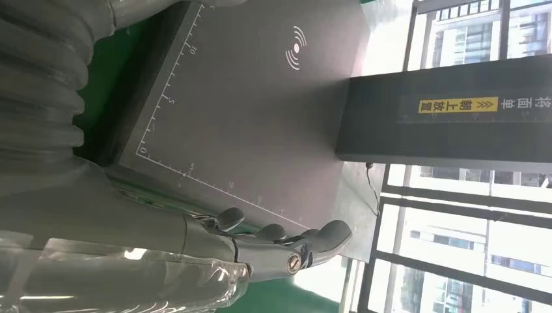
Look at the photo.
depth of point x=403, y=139 40.5 cm
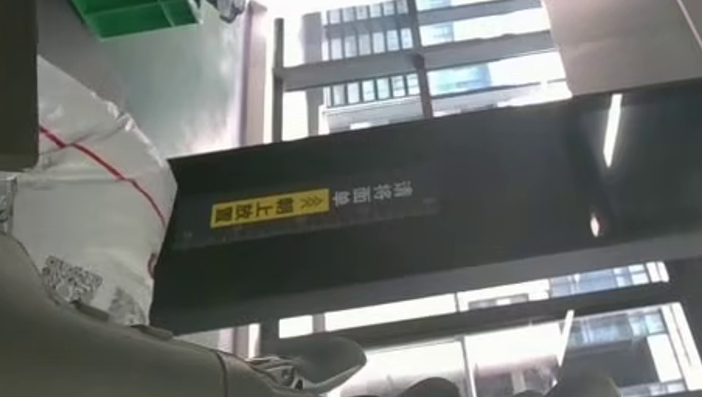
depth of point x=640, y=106 50.1 cm
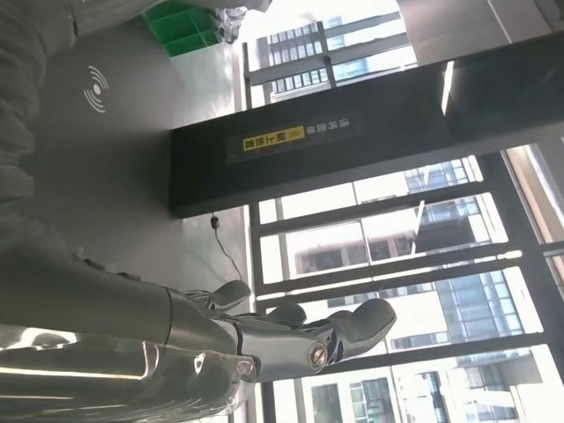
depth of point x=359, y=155 50.6 cm
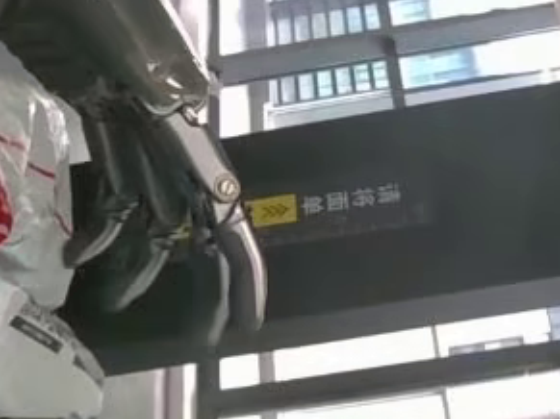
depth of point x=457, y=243 47.4 cm
